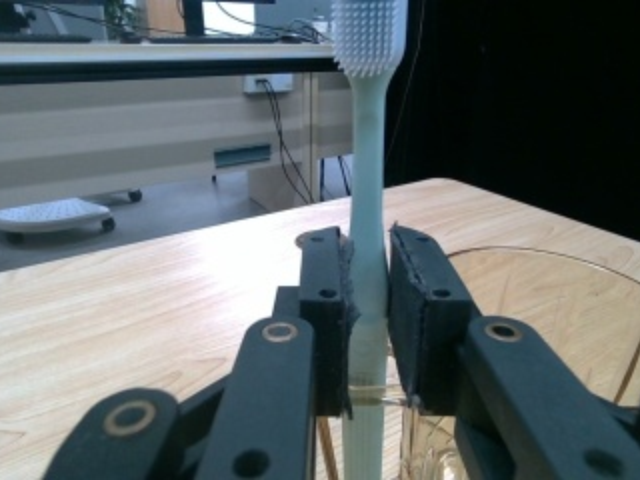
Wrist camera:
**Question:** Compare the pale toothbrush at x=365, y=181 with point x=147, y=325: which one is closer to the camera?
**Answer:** the pale toothbrush at x=365, y=181

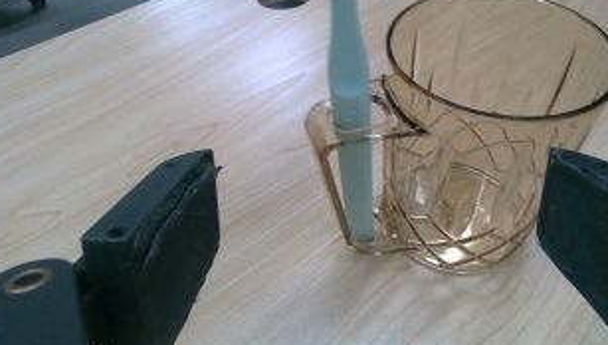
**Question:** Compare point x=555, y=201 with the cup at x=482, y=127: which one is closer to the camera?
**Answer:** point x=555, y=201

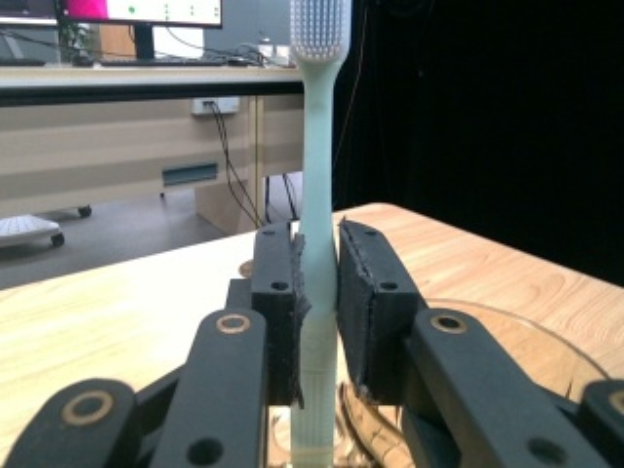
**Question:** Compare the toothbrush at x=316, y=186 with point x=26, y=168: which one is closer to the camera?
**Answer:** the toothbrush at x=316, y=186

